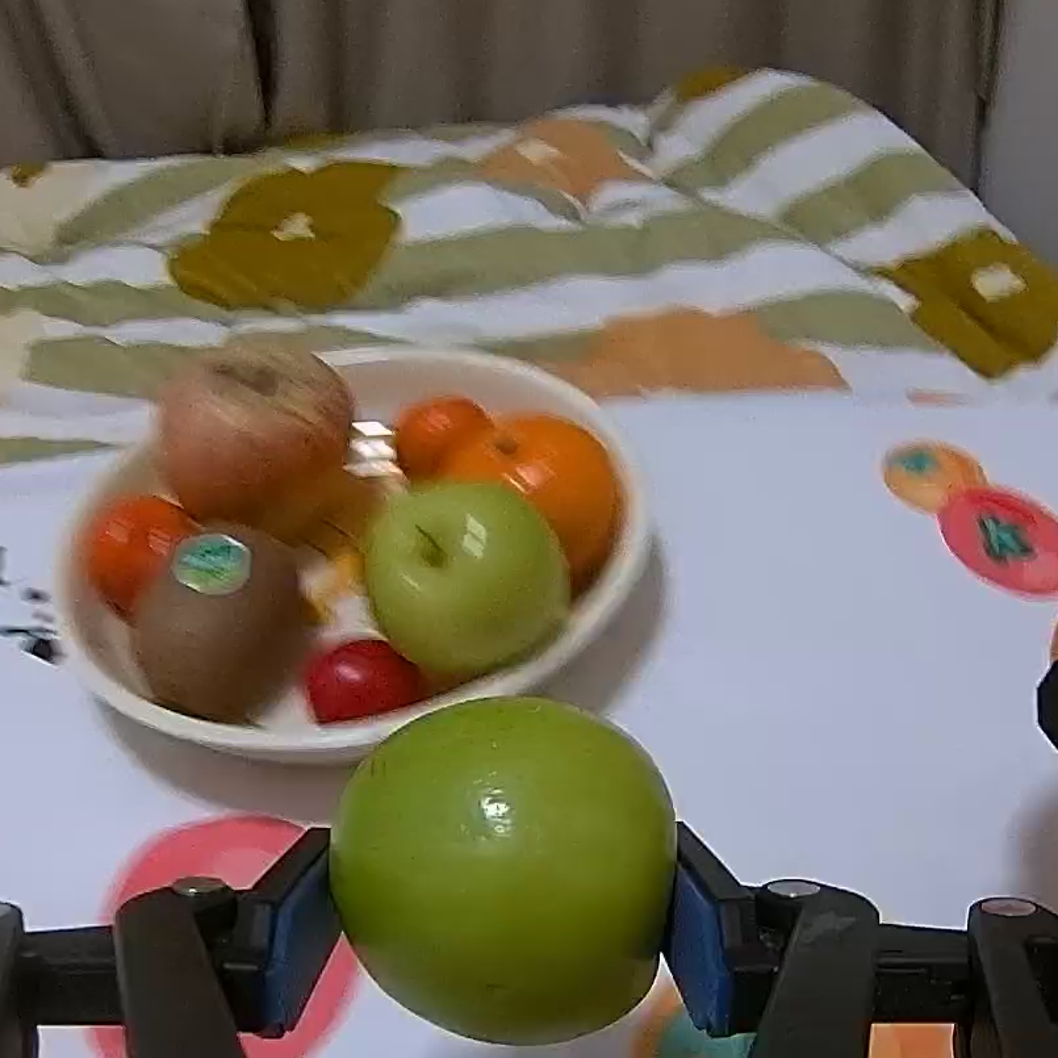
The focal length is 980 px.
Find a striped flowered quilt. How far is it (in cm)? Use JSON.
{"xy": [385, 242], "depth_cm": 85.6}
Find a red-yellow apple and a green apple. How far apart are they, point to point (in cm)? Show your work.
Red-yellow apple: pixel (254, 433), depth ≈ 29.7 cm
Green apple: pixel (504, 873), depth ≈ 11.7 cm
Offset in the image plane ≈ 11.9 cm
Depth offset = 29.7 - 11.7 = 18.0 cm
Total distance = sqrt(offset in the image plane^2 + depth offset^2) = sqrt(11.9^2 + 18.0^2) = 21.6 cm
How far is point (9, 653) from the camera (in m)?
0.319
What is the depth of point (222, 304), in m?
0.878
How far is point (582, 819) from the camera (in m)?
0.121
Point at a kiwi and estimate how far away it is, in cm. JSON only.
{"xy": [214, 623], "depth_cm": 26.9}
